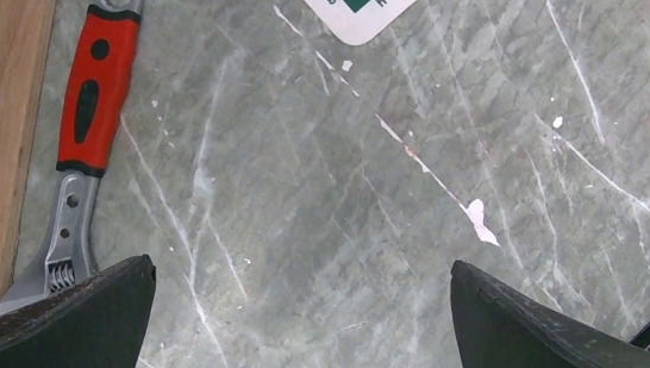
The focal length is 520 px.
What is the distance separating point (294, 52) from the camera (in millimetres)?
342

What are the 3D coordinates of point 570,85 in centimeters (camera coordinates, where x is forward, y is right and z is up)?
(34.1, 16.1, 6.5)

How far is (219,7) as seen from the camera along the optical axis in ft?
1.132

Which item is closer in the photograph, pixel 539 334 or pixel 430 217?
pixel 539 334

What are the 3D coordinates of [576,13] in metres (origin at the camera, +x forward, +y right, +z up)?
(0.346, 0.167, 0.112)

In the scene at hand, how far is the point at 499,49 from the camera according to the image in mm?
343

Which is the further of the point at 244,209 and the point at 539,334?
the point at 244,209

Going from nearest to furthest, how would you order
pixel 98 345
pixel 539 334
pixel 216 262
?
1. pixel 539 334
2. pixel 98 345
3. pixel 216 262

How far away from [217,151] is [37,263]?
13.3 centimetres

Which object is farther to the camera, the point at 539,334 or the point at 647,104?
the point at 647,104

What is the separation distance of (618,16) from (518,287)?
0.192 m

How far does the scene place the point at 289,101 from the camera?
0.339m

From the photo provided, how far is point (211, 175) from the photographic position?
33.4cm

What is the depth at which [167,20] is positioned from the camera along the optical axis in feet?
1.129

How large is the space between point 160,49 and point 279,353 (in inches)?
8.37

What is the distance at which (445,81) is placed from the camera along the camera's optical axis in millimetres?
341

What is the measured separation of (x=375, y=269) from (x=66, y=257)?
195 millimetres

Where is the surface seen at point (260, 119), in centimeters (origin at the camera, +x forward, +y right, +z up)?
(33.8, -4.2, 4.2)

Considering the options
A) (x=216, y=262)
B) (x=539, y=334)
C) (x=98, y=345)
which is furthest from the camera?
(x=216, y=262)

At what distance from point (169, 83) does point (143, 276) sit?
0.225 m

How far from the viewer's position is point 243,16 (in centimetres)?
34.5

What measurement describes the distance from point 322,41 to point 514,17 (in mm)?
128

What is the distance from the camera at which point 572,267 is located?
1.079ft
